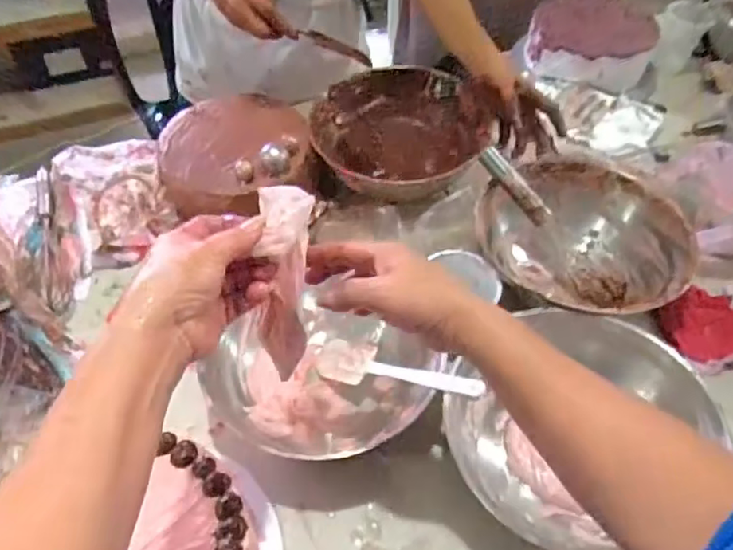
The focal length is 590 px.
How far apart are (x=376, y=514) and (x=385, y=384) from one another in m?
0.137

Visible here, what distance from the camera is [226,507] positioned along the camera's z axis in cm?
49.3

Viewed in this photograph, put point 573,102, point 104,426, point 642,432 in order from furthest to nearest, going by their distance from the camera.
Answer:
point 573,102, point 642,432, point 104,426

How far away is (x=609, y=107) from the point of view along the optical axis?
89.9cm

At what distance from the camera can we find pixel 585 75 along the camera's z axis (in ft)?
3.120

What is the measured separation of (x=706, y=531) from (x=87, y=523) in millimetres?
290

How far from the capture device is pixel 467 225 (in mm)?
729

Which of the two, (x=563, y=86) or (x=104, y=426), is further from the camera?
(x=563, y=86)

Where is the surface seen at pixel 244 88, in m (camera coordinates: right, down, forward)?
(-0.189, -0.289, 0.914)

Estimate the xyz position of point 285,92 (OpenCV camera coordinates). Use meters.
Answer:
(-0.126, -0.285, 0.925)

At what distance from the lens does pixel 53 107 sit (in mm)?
2100

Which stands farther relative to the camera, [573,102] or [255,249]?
[573,102]

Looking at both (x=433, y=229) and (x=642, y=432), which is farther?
(x=433, y=229)

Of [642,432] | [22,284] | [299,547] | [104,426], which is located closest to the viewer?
[104,426]

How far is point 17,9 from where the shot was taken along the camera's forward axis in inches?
74.51

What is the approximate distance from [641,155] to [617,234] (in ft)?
0.659

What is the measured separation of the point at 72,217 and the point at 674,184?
777 millimetres

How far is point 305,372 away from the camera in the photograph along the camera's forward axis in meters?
0.654

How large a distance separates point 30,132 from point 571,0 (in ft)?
5.703

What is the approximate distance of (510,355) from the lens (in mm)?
365

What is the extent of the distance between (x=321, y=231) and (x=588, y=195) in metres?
0.342

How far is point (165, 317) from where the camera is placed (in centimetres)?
32.9

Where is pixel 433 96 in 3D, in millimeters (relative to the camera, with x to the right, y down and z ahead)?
(96, -258, 862)
